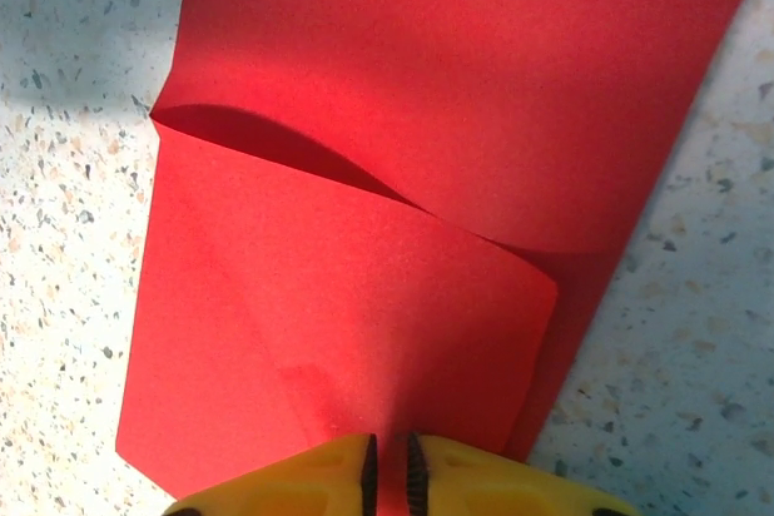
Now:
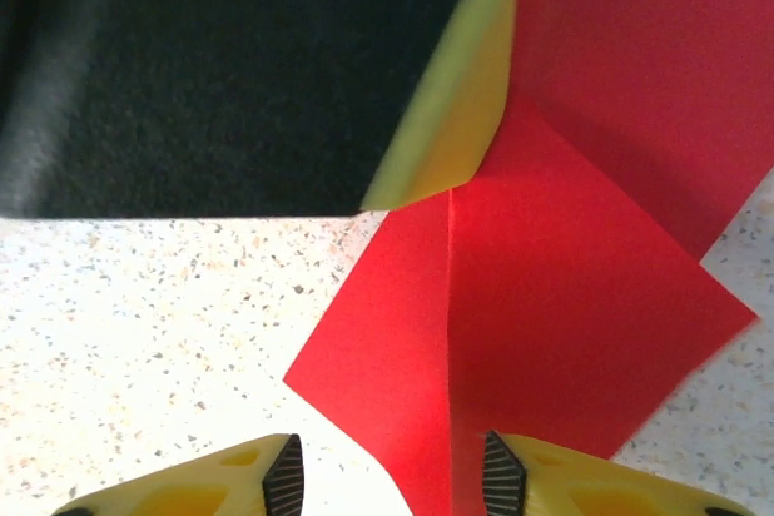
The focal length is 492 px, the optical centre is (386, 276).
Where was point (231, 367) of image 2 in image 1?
[73, 456]
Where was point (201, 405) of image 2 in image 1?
[61, 500]
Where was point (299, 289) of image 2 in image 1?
[108, 353]
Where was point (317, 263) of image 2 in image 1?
[115, 315]
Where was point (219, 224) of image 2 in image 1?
[10, 273]
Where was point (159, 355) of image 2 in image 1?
[9, 442]
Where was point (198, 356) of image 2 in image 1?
[42, 443]
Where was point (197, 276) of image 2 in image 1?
[11, 343]
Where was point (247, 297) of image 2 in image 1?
[62, 367]
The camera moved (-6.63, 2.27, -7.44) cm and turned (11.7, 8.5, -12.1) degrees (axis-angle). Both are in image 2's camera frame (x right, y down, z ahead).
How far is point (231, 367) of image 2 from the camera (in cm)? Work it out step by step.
Same point in image 1: (73, 456)
Lens distortion: small
Without the rotation = (73, 456) rotated by (-11.7, -8.5, 12.1) degrees = (-132, 515)
Parallax in x = -132 - 231 = -363 px
Pixels from centre = -132 - 386 = -518 px
Depth = (focal length × move right - pixels from centre × move ahead) / parallax = (492 × (-6.63) - (-518) × (-7.44)) / (-363) = (-3261.96 - 3853.92) / (-363) = -7115.88 / (-363) = 19.6 cm
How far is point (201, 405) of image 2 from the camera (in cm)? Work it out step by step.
Same point in image 1: (61, 500)
Lens distortion: small
Without the rotation = (61, 500) rotated by (-11.7, -8.5, 12.1) degrees = (-172, 572)
Parallax in x = -172 - 201 = -373 px
Pixels from centre = -172 - 386 = -558 px
Depth = (focal length × move right - pixels from centre × move ahead) / parallax = (492 × (-6.63) - (-558) × (-7.44)) / (-373) = (-3261.96 - 4151.52) / (-373) = -7413.48 / (-373) = 19.9 cm
